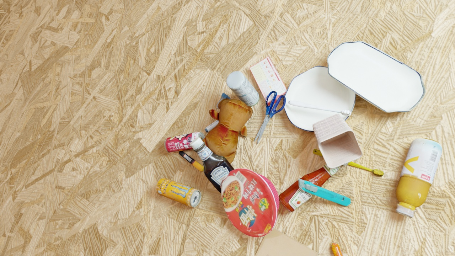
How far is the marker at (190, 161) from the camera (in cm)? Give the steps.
Edge pixels: (179, 152), (203, 170)
True size across the line of sight ≈ 10.2 cm
Apparent size = √((203 - 179)² + (170 - 152)²) = 30 px
Focal length ≈ 330 px
Depth = focal length × true size / apparent size = 330 × 10.2 / 30 = 112.2 cm
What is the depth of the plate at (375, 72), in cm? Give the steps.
Edge pixels: (332, 50), (419, 102)
True size across the line of sight ≈ 27.5 cm
Apparent size = √((419 - 332)² + (102 - 50)²) = 101 px
Depth = focal length × true size / apparent size = 330 × 27.5 / 101 = 89.9 cm
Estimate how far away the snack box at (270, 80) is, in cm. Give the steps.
Edge pixels: (259, 61), (278, 96)
True size across the line of sight ≈ 12.9 cm
Apparent size = √((278 - 259)² + (96 - 61)²) = 40 px
Depth = focal length × true size / apparent size = 330 × 12.9 / 40 = 106.4 cm
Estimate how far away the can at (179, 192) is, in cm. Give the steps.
Edge pixels: (157, 184), (200, 200)
True size across the line of sight ≈ 14.9 cm
Apparent size = √((200 - 157)² + (200 - 184)²) = 46 px
Depth = focal length × true size / apparent size = 330 × 14.9 / 46 = 106.9 cm
